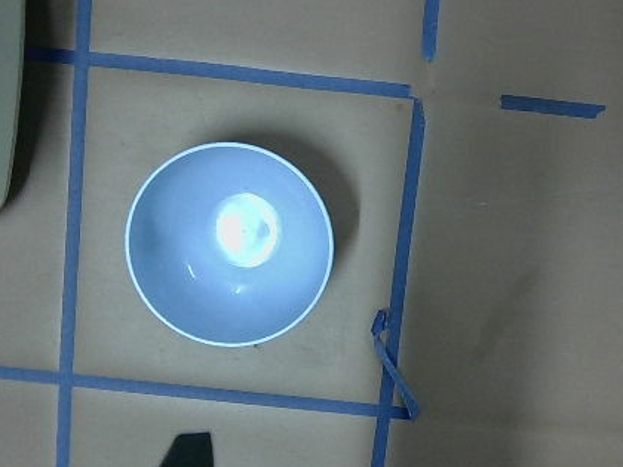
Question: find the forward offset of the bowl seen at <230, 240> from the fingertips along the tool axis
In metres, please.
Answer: Something like 0.334 metres.

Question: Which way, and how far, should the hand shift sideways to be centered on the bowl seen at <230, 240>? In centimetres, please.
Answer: It comes to 11.6 centimetres to the left.

